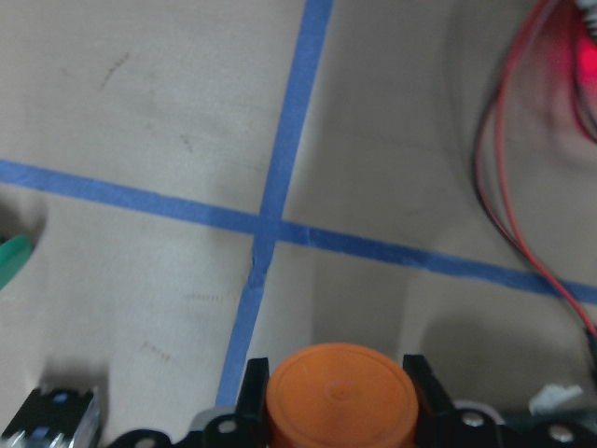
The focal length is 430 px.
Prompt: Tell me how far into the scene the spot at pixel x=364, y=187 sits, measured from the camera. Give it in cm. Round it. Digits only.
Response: 19

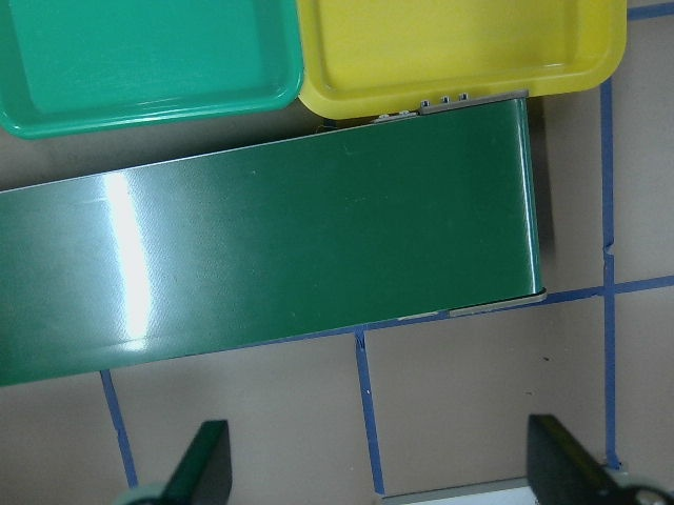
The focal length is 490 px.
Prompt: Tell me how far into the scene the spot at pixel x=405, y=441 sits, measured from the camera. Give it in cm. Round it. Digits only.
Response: 49

